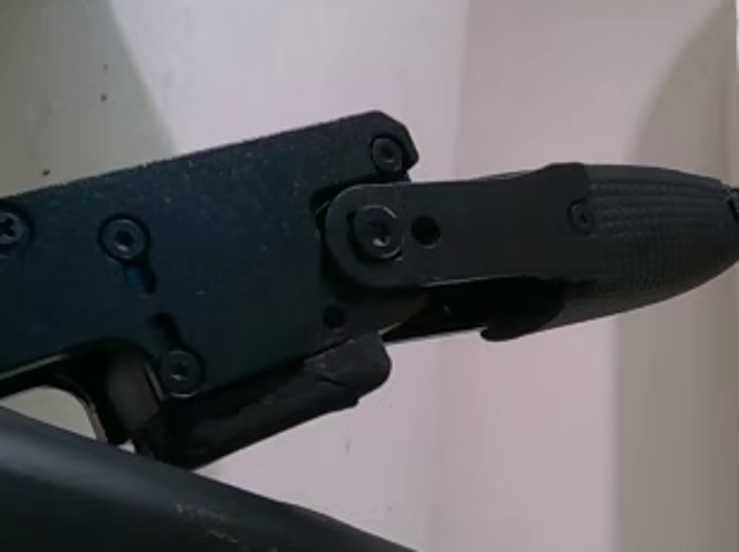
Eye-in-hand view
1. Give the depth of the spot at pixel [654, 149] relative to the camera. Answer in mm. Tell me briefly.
The depth of the spot at pixel [654, 149] is 1054 millimetres.
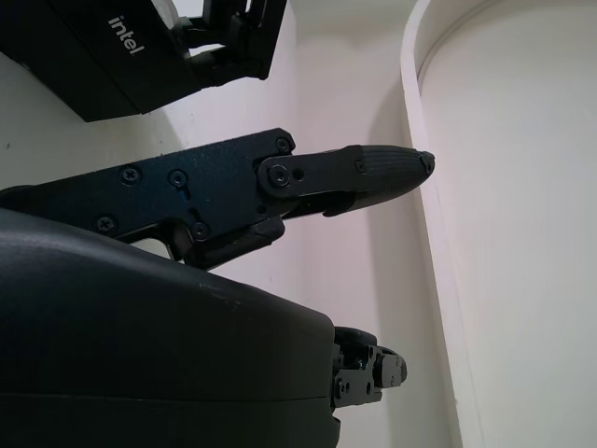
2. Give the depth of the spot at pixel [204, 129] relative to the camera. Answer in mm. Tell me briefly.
The depth of the spot at pixel [204, 129] is 378 millimetres.
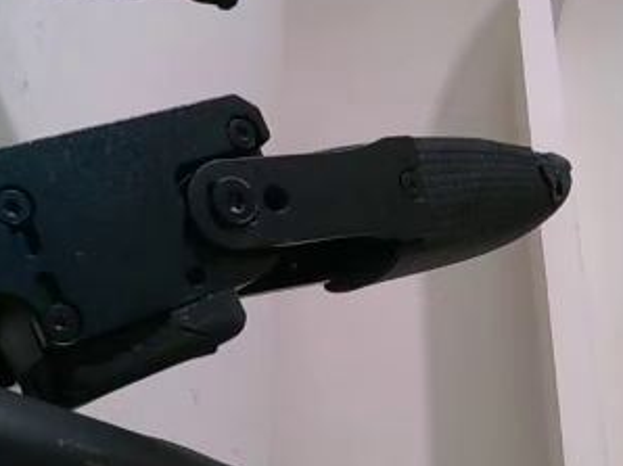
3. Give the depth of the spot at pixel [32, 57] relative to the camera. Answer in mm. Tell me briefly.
The depth of the spot at pixel [32, 57] is 365 millimetres.
